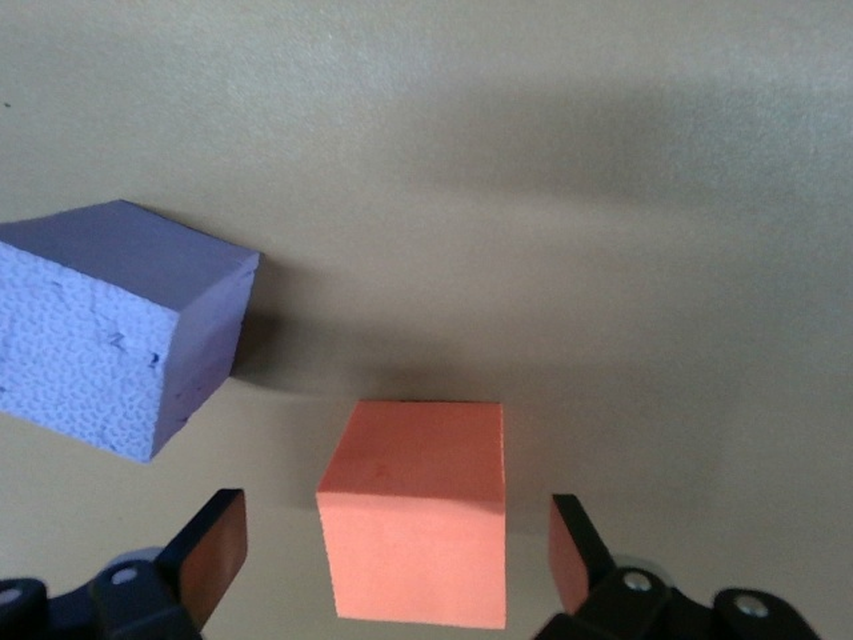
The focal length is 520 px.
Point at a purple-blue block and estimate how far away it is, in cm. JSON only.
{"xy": [123, 300], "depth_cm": 14.3}
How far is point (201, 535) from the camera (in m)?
0.123
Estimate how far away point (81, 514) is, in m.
0.262
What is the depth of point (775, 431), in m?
0.208
